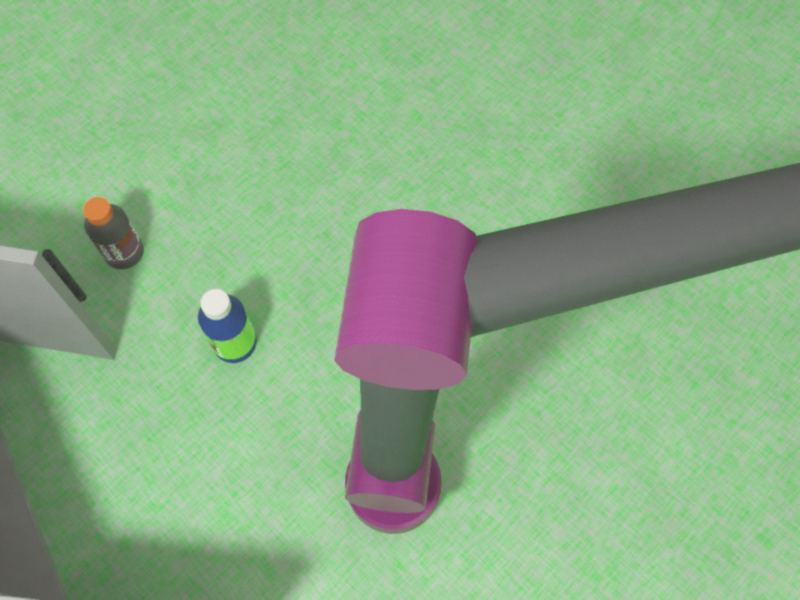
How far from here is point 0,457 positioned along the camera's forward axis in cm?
108.9

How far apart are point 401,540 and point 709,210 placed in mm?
559

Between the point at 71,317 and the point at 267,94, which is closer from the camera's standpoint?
the point at 71,317

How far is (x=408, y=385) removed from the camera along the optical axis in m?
0.612

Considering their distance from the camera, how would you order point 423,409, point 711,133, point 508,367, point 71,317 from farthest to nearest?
point 711,133
point 508,367
point 71,317
point 423,409

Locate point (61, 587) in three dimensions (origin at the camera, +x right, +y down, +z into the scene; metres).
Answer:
(-0.360, 0.306, 1.041)

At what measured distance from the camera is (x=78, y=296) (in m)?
1.085

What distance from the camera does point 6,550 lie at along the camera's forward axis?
3.440ft

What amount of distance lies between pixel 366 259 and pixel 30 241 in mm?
774

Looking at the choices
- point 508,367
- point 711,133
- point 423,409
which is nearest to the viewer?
point 423,409

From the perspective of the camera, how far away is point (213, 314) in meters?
1.040

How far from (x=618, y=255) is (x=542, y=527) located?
0.522m

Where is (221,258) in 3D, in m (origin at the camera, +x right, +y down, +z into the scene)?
(-0.219, -0.051, 1.201)

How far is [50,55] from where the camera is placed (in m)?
1.328

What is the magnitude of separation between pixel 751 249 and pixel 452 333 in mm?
239

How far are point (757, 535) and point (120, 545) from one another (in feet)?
2.262

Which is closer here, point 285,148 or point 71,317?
point 71,317

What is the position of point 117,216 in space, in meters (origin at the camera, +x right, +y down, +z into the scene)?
(-0.325, -0.096, 1.125)

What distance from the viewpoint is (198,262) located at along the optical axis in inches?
47.21

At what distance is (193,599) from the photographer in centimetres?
104.1

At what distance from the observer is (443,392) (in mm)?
1127

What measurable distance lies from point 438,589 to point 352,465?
190mm
